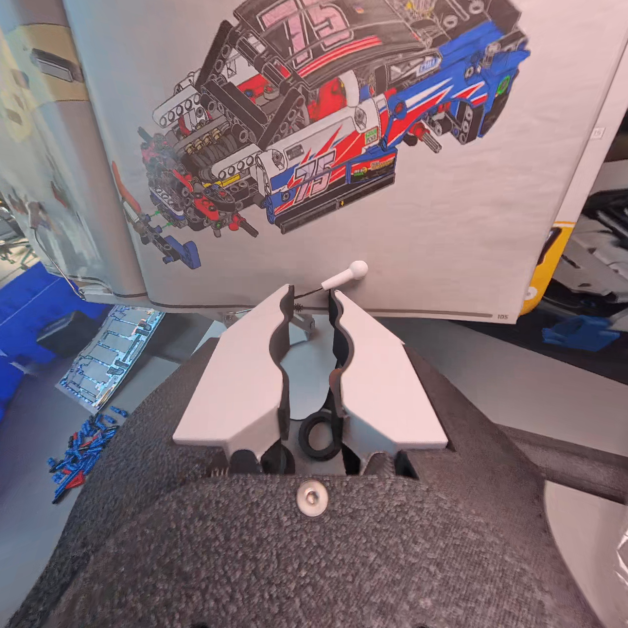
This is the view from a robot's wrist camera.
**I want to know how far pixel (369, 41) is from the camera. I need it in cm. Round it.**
Looks like 11 centimetres.

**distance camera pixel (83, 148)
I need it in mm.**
160 millimetres or so.

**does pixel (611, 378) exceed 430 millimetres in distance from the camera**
no

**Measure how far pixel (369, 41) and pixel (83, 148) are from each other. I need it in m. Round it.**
My estimate is 0.17 metres.

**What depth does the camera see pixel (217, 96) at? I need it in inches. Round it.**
Pixel (217, 96) sits about 5 inches away.

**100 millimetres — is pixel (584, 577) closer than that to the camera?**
no

